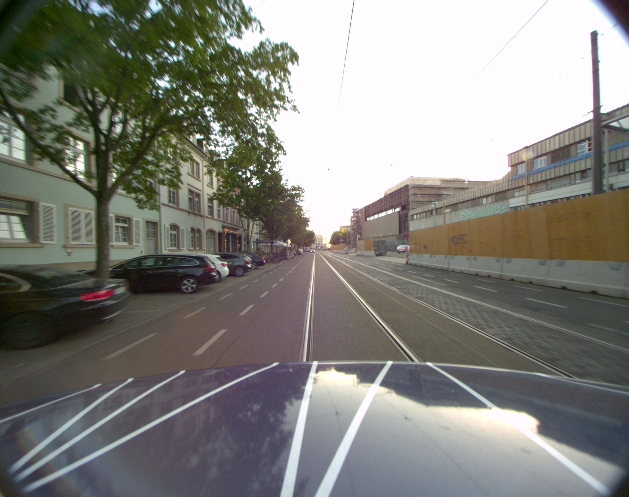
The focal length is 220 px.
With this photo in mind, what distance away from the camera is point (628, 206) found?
5.93m

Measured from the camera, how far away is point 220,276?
10861mm

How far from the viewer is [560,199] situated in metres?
29.8

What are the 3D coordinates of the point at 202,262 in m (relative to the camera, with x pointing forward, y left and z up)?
(8.70, 4.46, -0.46)

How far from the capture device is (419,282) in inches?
411

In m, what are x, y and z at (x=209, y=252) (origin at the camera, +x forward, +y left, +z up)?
(22.51, 10.87, -0.12)

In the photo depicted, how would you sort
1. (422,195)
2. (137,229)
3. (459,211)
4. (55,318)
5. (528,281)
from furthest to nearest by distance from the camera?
(422,195), (459,211), (137,229), (528,281), (55,318)

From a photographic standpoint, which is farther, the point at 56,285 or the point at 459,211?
the point at 459,211

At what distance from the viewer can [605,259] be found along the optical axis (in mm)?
6509

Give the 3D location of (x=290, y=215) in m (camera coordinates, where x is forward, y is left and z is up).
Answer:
(31.53, 3.58, 5.10)

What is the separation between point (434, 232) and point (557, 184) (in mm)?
29271

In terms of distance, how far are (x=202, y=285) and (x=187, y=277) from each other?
0.61 metres

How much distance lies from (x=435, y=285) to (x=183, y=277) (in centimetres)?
1027

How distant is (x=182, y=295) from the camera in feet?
26.8

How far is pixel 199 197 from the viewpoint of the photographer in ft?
67.6

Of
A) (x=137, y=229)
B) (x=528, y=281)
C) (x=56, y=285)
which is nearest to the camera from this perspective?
(x=56, y=285)

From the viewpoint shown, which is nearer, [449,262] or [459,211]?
[449,262]

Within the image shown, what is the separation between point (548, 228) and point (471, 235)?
154 inches

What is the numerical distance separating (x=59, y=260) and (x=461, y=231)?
1951cm

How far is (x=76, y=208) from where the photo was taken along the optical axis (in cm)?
991

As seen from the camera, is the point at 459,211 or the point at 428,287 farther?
the point at 459,211

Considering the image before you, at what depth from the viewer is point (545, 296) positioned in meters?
7.15

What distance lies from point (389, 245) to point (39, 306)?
198ft
